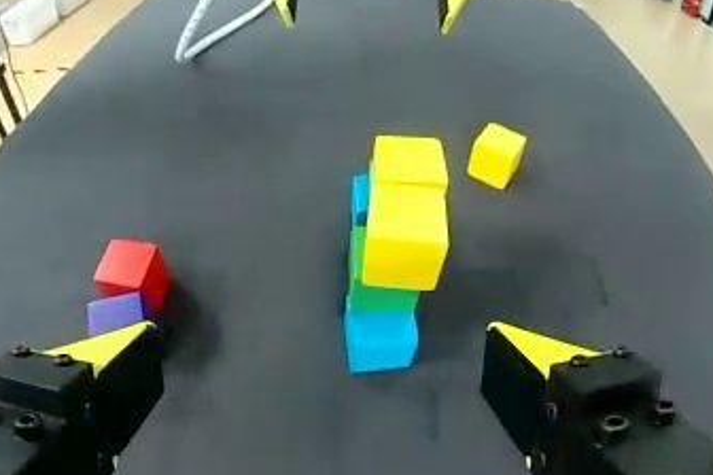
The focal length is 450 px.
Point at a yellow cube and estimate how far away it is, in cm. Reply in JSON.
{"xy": [497, 151], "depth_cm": 29.4}
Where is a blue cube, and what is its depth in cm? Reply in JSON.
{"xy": [383, 338], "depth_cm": 19.2}
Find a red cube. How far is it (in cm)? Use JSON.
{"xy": [134, 264], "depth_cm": 21.7}
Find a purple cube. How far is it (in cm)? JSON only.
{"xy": [124, 310], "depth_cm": 19.5}
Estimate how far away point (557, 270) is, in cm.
25.1
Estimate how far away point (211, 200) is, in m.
0.295
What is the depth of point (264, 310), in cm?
23.4
